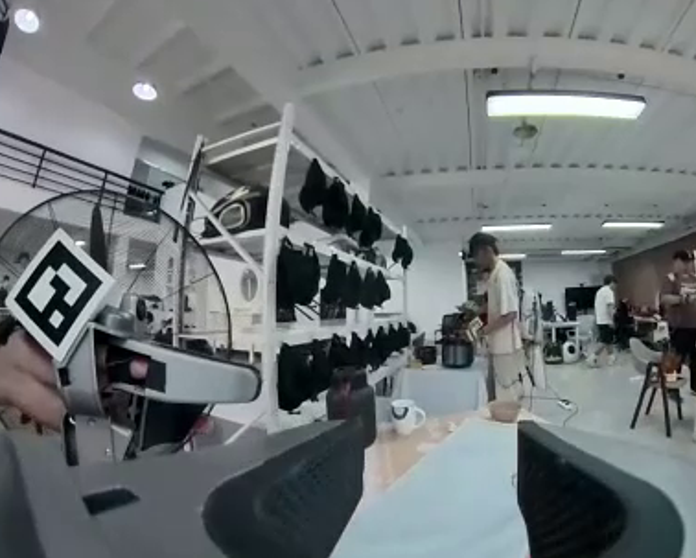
Question: What depth would a depth sensor at the camera report for the spot at 669,168? Reply in plain English.
Answer: The depth is 1.88 metres.

Question: Compute the depth of the spot at 498,361 in camera coordinates. Reply in plain English.
Answer: Around 1.76 metres.

Question: What is the distance between the camera and the spot at 556,382? Reply in plain English.
Answer: The depth is 3.01 metres.

